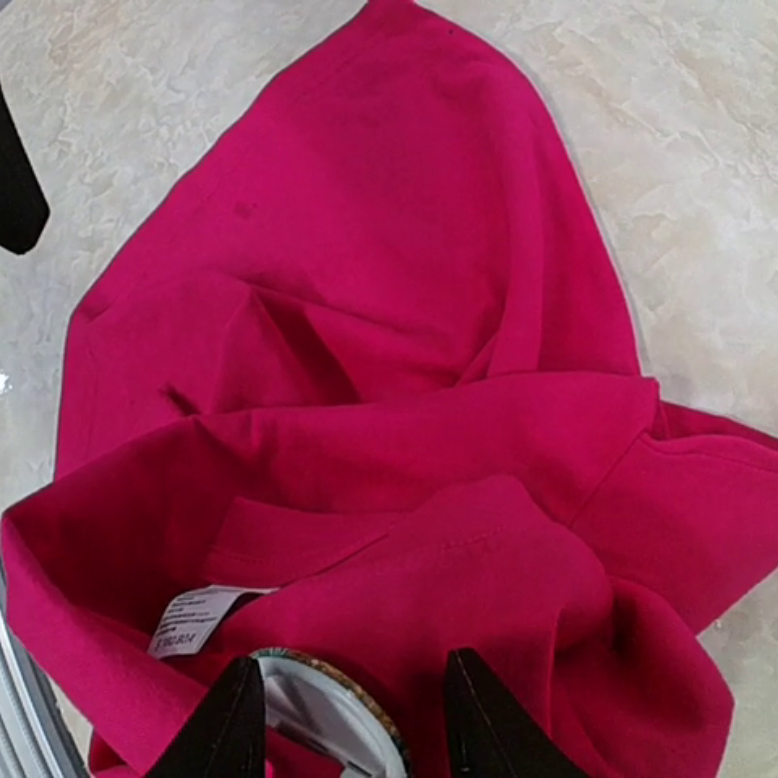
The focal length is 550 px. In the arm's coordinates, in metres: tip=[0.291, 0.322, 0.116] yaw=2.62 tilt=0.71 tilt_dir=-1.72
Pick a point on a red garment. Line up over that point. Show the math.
Red garment: pixel (461, 465)
Going straight down, the gripper lands at: (347, 674)
Gap right in the picture ≈ 0.015 m
Gap up in the picture ≈ 0.043 m
Picture right, in the arm's axes = (cos(yaw), sin(yaw)) = (cos(2.62), sin(2.62)) = (-0.867, 0.498)
Picture up, in the arm's axes = (-sin(yaw), cos(yaw)) = (-0.498, -0.867)
Move = gap right * picture right + gap up * picture up = 0.015 * (-0.867, 0.498) + 0.043 * (-0.498, -0.867) = (-0.034, -0.030) m
Target = tip + move = (0.291, 0.322) + (-0.034, -0.030) = (0.257, 0.292) m
Distance to move = sqrt((-0.034)^2 + (-0.030)^2) = 0.045 m
Lined up to begin with (within 0.02 m)? 0.045 >= 0.02, so no
